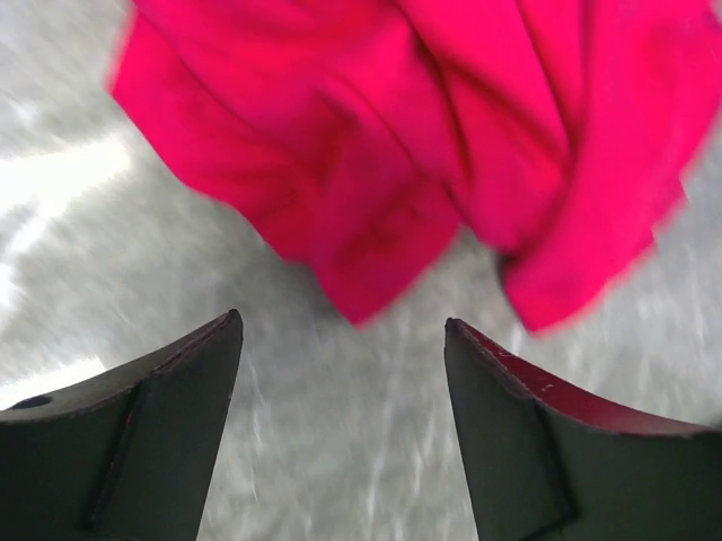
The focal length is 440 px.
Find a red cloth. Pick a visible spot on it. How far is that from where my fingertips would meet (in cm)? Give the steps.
Where the fingertips would meet: at (341, 325), depth ≈ 14.9 cm
Red cloth: at (364, 129), depth ≈ 14.3 cm
Ahead = object depth - fingertip depth = 14.3 - 14.9 = -0.6 cm
Right of the fingertips ≈ 0.8 cm
Down from the fingertips ≈ -6.4 cm
Straight-line distance = √(ahead² + right² + down²) = √((-0.6)² + 0.8² + (-6.4)²) = 6.5 cm
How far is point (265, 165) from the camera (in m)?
0.186
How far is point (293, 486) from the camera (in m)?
0.227
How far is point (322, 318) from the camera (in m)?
0.218
